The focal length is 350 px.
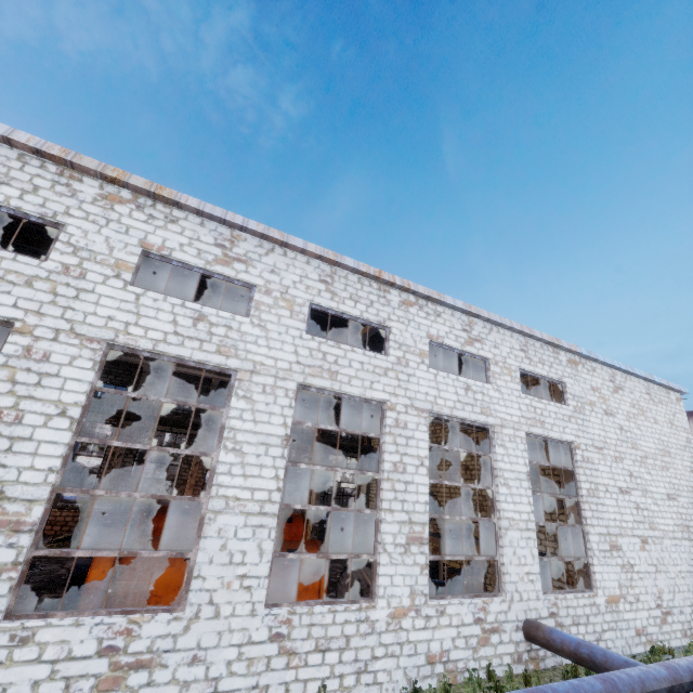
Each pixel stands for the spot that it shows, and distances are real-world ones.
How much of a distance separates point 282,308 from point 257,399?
2713 mm

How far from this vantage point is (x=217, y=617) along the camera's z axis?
23.4ft

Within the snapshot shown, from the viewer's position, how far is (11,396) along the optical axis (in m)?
6.72

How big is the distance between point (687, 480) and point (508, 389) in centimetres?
1233

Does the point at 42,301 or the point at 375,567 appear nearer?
the point at 42,301

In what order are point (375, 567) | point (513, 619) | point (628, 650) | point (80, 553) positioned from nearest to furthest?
point (80, 553)
point (375, 567)
point (513, 619)
point (628, 650)

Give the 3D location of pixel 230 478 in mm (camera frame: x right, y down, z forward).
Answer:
(-2690, 3040, 8008)

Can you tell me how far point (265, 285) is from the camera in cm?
992

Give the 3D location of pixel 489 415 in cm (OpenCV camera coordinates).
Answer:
(512, 245, 1237)

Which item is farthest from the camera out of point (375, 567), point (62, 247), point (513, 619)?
point (513, 619)

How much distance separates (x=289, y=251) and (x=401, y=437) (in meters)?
6.60

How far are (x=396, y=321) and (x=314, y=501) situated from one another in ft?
63.3

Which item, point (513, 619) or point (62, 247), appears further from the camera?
point (513, 619)

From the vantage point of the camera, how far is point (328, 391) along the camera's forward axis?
9961 millimetres

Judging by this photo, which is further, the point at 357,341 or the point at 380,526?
the point at 357,341

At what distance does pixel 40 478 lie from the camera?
21.5ft

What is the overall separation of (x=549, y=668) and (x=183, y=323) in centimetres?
1439

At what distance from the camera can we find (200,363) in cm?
856

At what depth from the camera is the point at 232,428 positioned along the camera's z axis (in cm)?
836

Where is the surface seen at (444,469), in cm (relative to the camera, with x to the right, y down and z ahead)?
(602, 755, 2128)

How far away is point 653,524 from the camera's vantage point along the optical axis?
14.8 meters

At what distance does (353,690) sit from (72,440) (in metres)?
8.25

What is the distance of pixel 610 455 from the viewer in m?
14.9
